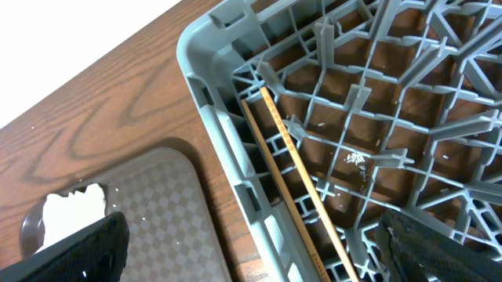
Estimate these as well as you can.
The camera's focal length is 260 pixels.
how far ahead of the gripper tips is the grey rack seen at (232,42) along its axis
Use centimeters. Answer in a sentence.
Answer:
Moving straight along its axis, the tool tip reaches the level of the grey rack seen at (232,42) after 18.7 cm.
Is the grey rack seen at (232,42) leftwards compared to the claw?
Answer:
Yes
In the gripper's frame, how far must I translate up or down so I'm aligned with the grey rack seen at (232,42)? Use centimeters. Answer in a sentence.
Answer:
The up/down move of the end effector in its own frame that lines it up with the grey rack seen at (232,42) is 5.5 cm up.
